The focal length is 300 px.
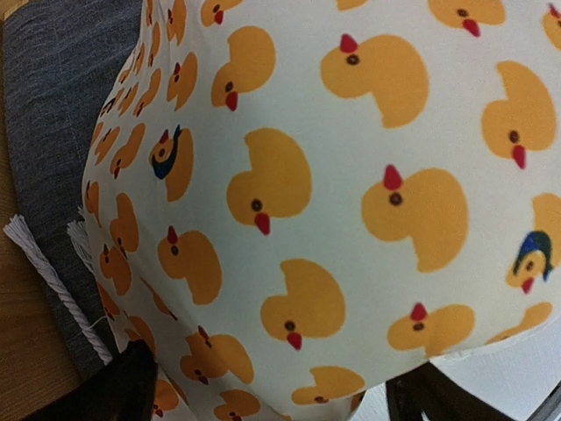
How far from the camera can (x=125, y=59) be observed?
16.0 centimetres

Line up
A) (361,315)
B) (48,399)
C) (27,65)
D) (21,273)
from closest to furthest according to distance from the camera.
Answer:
(361,315), (48,399), (21,273), (27,65)

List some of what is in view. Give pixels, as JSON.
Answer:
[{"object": "white rope tie", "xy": [44, 263]}, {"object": "cushion", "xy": [351, 175]}]

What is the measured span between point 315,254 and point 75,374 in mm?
154

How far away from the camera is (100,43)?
165 mm

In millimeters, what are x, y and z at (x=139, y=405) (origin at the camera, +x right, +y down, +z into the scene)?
(-43, 66, 76)

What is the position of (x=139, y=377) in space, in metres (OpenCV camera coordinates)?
(-0.042, 0.055, 0.078)

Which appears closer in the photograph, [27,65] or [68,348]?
[68,348]

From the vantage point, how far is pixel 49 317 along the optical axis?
0.125m

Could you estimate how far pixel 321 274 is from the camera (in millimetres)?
62

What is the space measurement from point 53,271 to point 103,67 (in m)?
0.130

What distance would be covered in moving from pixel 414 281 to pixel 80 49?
23.9cm

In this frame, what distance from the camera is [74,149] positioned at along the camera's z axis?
15.0 cm

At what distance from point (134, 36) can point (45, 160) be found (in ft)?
0.326

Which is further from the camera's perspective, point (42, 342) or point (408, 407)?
point (42, 342)

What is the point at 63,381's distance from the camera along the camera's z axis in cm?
10.9

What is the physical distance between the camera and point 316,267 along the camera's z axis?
62 millimetres

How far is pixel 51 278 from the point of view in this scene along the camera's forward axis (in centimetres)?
13.2
